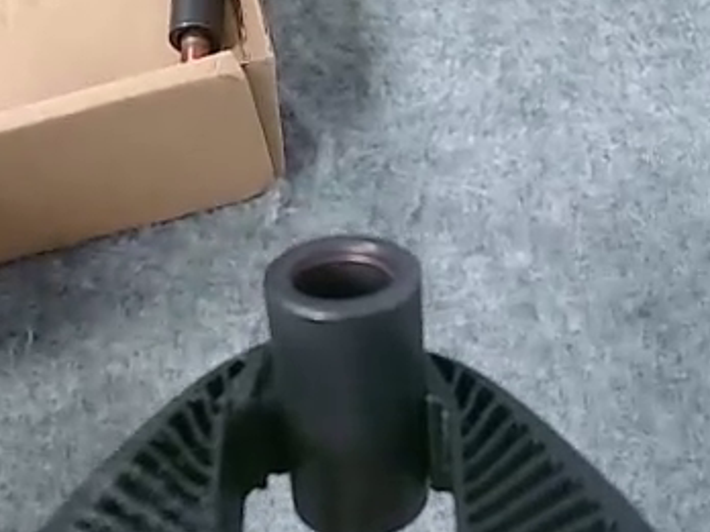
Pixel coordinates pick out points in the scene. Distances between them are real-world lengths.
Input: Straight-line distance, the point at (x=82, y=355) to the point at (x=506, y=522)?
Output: ~19.5 cm
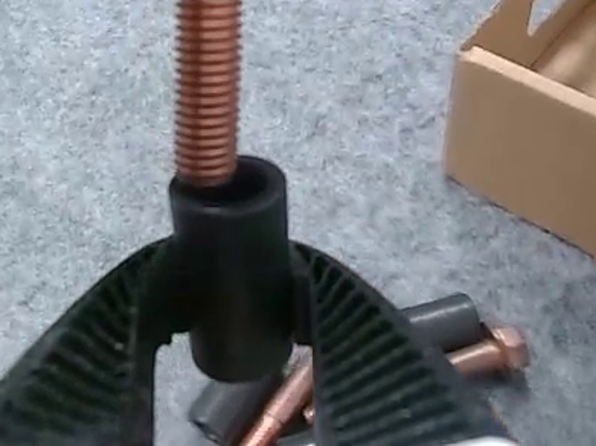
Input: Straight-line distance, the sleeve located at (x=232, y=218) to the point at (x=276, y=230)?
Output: ~0.9 cm
